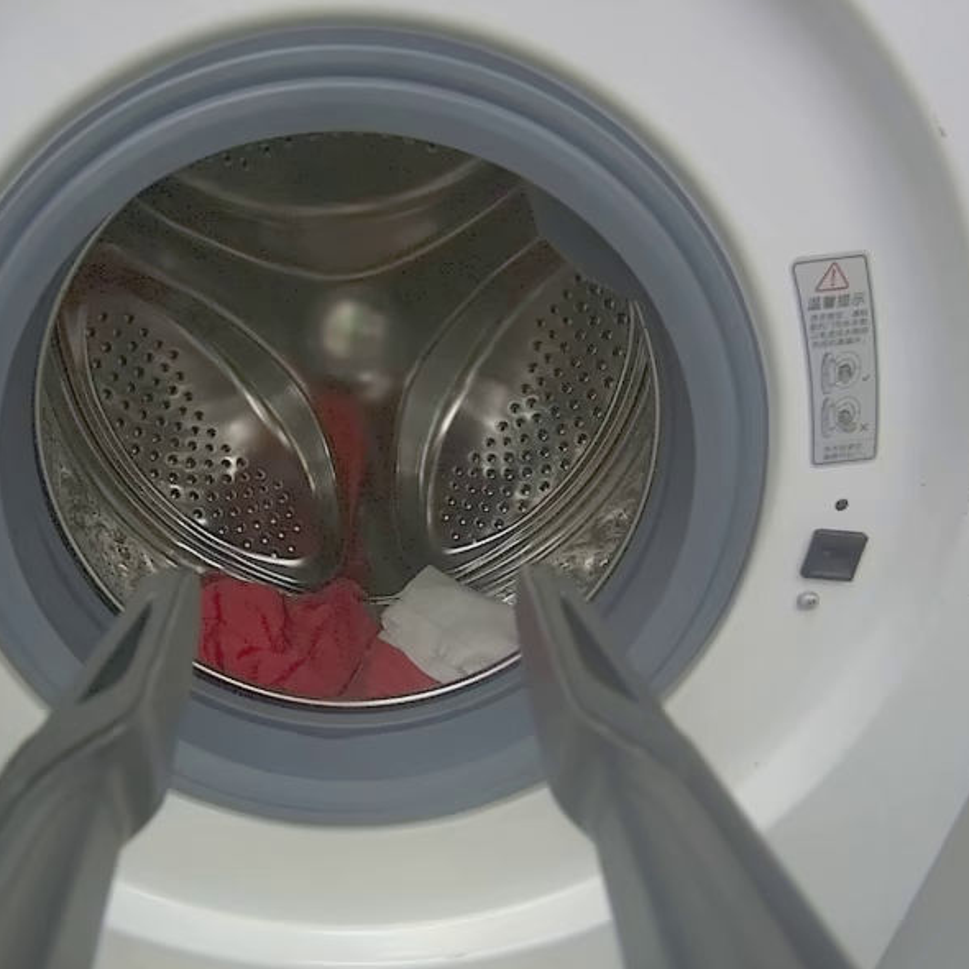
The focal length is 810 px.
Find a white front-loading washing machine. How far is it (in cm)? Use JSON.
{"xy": [861, 192], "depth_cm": 28.0}
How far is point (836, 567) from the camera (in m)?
0.345
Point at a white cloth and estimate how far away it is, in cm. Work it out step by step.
Pixel: (445, 624)
Opposite edges: (420, 667), (479, 594)
Size in pixels = √((479 − 420)² + (667 − 594)²) = 94 px
Real size ≈ 6.8 cm
Depth = focal length × real size ÷ size in pixels = 810 × 6.8 ÷ 94 = 58.6 cm
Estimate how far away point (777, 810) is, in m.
0.379
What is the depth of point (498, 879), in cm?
42.5
